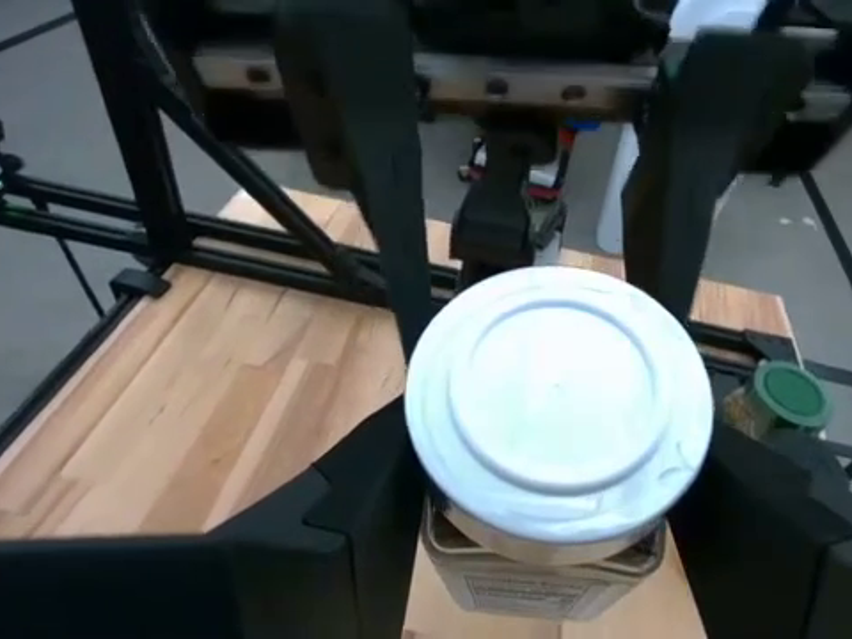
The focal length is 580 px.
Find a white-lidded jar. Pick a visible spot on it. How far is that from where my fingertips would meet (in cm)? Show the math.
Where the fingertips would meet: at (546, 422), depth: about 10.9 cm
White-lidded jar: at (561, 398), depth: about 8.2 cm
Forward = object depth - fingertip depth = 8.2 - 10.9 = -2.7 cm
Right of the fingertips: about 0.0 cm
Down from the fingertips: about -0.8 cm
Straight-line distance = sqrt(forward^2 + right^2 + down^2) = sqrt((-2.7)^2 + 0.0^2 + (-0.8)^2) = 2.8 cm
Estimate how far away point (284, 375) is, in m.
0.584
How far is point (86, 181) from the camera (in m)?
1.998
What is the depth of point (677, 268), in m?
0.123
